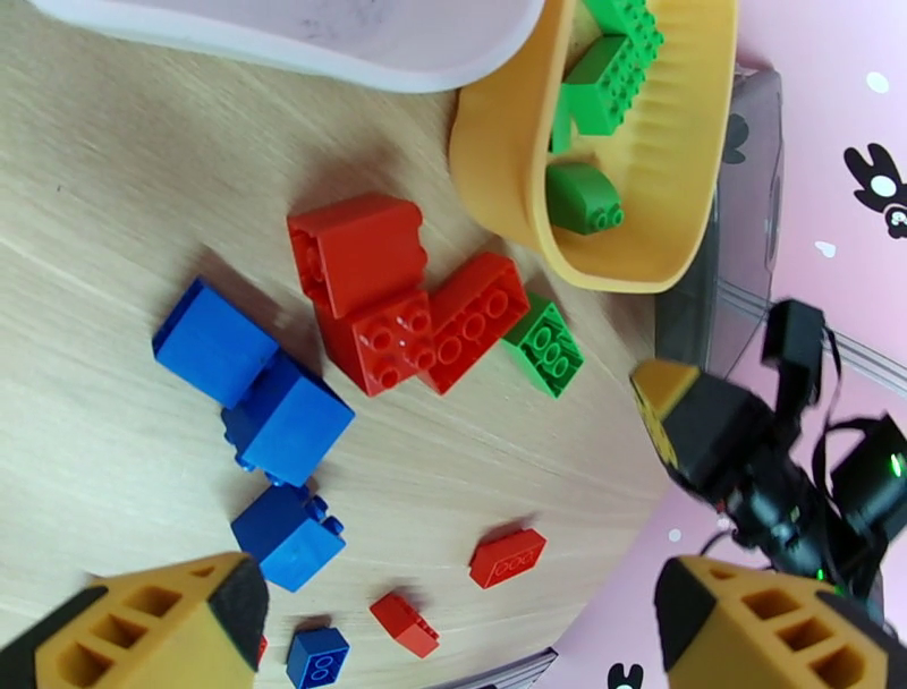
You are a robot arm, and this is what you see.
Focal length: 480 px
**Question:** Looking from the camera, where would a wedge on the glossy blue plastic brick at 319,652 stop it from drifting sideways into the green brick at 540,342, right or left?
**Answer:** right

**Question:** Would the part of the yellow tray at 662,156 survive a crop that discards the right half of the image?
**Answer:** no

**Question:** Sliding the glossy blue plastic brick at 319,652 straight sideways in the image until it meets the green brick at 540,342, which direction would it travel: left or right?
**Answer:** right

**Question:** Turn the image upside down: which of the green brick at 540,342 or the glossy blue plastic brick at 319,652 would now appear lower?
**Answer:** the green brick

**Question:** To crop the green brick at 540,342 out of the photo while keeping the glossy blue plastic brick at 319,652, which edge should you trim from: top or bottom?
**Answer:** top

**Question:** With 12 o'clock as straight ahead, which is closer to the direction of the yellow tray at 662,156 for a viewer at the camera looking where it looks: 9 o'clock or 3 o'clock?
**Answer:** 3 o'clock

